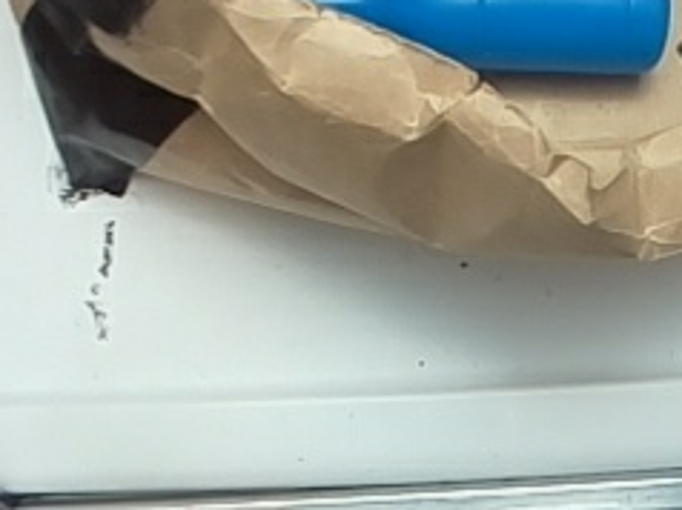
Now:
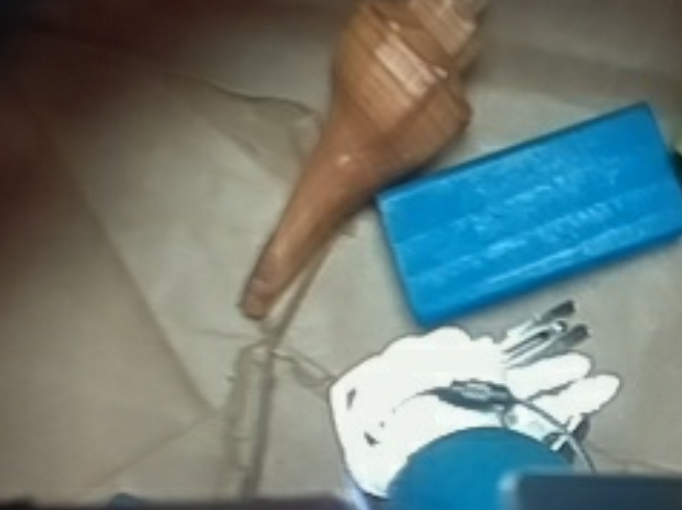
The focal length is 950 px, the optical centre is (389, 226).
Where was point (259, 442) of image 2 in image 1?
out of view
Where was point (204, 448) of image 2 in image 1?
out of view
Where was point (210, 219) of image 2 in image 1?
out of view
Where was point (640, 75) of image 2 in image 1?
out of view
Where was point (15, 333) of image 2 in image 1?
out of view
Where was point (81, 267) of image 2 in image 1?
out of view
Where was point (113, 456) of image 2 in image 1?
out of view
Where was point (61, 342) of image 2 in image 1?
out of view
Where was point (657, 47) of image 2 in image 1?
out of view
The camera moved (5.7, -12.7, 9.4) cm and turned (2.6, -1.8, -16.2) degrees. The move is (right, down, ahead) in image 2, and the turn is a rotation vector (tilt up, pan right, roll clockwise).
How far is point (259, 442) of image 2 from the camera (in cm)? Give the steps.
Same point in image 1: out of view, so can't triangulate
Depth ≈ 20.4 cm
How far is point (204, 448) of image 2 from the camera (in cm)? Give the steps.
Same point in image 1: out of view, so can't triangulate
Depth ≈ 20.4 cm
